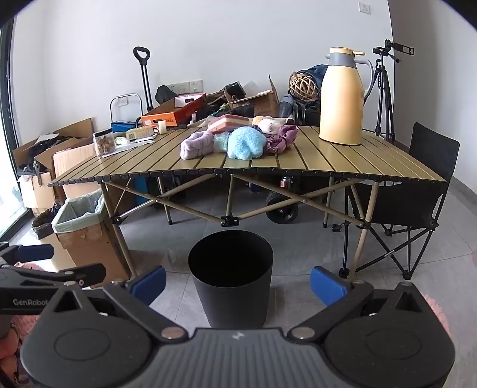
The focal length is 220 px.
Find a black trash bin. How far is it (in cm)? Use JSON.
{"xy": [229, 263], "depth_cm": 68.9}
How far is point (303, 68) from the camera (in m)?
1.181
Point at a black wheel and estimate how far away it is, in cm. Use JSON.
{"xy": [285, 214], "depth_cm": 110.1}
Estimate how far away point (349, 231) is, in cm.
103.9
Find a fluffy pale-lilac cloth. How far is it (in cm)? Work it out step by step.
Position in the image: (199, 144)
Opposite edges: (180, 148), (213, 140)
Span in the image = sqrt((213 - 180)^2 + (148 - 140)^2) = 34 px
Physical span ≈ 8.2 cm
Depth = focal length * physical span / span in the image = 220 * 8.2 / 34 = 53.1 cm
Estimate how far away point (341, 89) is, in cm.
51.9
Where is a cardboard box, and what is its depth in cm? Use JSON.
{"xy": [174, 115], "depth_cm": 93.8}
